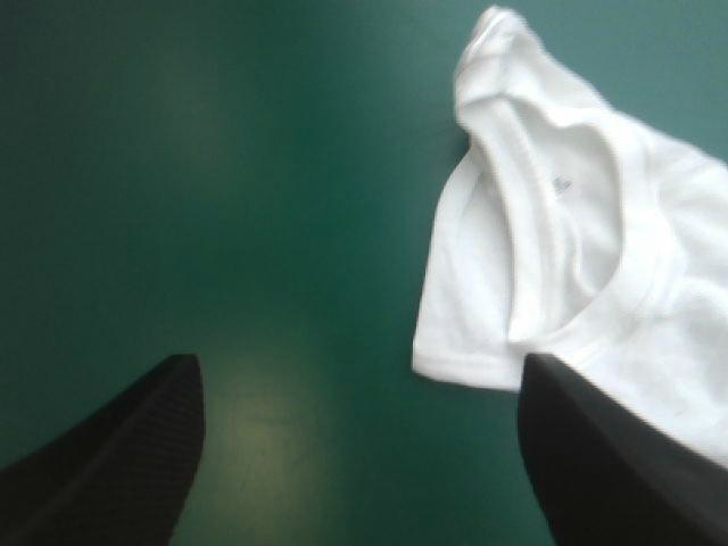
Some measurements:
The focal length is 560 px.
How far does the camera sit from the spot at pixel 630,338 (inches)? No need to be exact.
approximately 12 in
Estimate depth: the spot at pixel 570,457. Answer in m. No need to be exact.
approximately 0.10 m
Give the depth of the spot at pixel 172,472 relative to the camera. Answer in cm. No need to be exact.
approximately 10 cm
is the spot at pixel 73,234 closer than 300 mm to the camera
nope
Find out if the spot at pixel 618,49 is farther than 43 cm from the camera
nope
